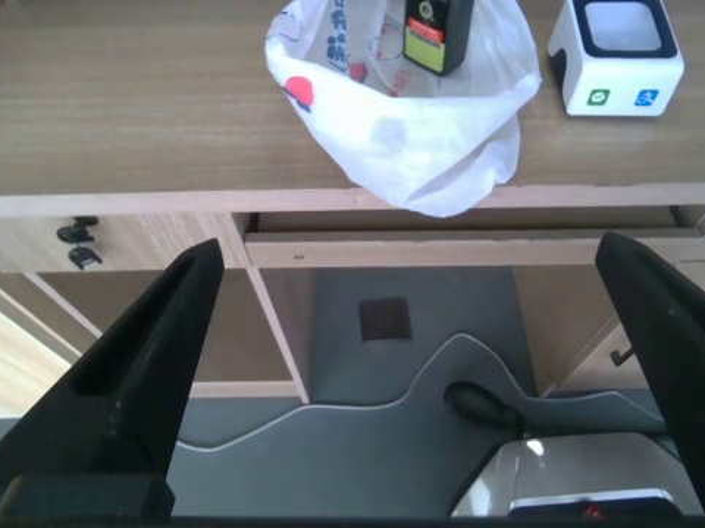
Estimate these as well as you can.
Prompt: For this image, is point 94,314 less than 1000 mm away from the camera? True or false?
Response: True

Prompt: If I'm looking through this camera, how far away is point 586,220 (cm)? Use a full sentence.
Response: Point 586,220 has a depth from the camera of 53.1 cm.

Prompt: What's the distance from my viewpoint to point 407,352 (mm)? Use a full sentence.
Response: Point 407,352 sits 1088 mm from the camera.

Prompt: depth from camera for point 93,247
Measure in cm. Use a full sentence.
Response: From where the picture was taken, point 93,247 is about 51.7 cm away.

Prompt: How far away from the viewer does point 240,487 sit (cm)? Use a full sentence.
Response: In camera coordinates, point 240,487 has a depth of 94.2 cm.

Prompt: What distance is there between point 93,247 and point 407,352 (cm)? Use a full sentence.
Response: The direct distance between point 93,247 and point 407,352 works out to 73.1 cm.

